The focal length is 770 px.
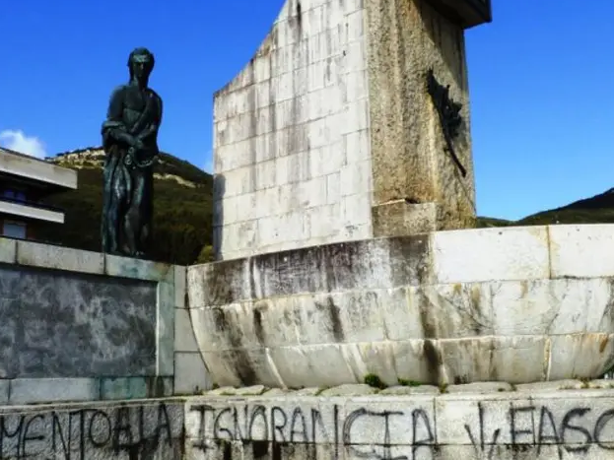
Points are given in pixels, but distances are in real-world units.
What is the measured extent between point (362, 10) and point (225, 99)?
2767 mm

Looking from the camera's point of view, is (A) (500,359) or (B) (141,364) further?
(B) (141,364)

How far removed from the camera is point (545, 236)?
328 inches

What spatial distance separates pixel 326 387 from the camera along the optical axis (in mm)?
9579

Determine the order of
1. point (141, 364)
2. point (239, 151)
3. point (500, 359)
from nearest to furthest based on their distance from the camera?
point (500, 359), point (141, 364), point (239, 151)

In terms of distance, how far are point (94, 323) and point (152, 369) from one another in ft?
3.67

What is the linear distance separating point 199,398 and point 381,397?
2.71 metres

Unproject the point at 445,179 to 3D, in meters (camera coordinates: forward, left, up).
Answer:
(11.15, -2.04, 0.74)

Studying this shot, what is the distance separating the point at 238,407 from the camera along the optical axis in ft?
30.7

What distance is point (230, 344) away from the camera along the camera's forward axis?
10408 millimetres

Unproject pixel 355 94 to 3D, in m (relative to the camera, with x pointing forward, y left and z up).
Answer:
(10.81, -0.69, 1.93)

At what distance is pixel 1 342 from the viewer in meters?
8.71

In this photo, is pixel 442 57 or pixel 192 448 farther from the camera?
pixel 442 57

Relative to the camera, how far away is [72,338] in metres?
9.46

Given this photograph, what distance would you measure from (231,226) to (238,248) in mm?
382

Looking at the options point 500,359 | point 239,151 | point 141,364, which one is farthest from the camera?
point 239,151

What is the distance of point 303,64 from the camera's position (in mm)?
11510

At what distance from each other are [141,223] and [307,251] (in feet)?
8.84

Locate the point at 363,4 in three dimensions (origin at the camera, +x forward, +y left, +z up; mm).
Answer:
(11019, -815, 3268)

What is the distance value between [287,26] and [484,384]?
6327 mm

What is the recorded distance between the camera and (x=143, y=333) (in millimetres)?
10330

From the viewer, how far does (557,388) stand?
27.4 ft
